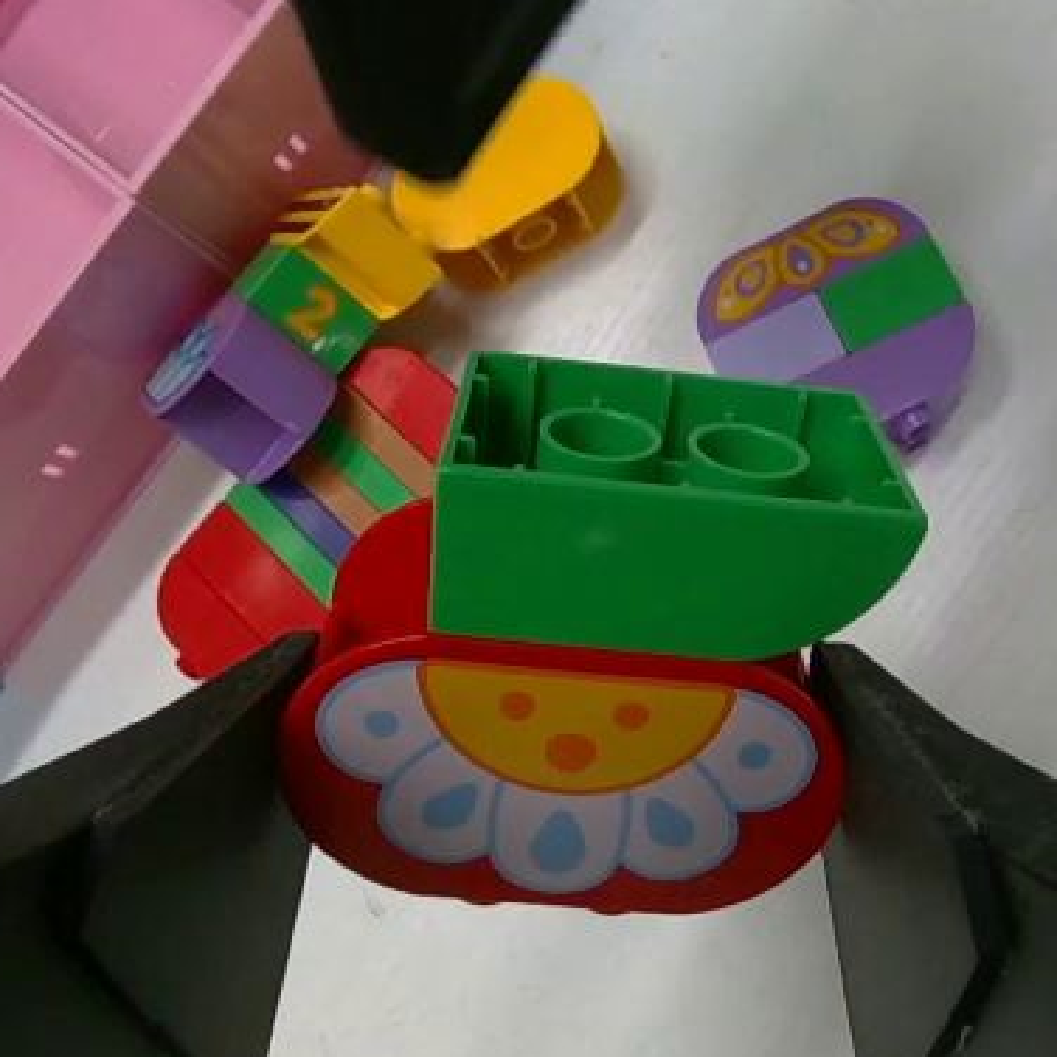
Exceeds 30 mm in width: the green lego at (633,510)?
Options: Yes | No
Yes
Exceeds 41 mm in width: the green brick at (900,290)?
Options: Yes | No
No
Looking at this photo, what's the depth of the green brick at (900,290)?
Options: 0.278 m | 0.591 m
0.278 m
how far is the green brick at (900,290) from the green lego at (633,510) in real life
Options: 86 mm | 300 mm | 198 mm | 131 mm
198 mm
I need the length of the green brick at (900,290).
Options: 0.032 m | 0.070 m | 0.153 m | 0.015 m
0.032 m
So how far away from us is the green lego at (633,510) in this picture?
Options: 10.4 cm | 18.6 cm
10.4 cm
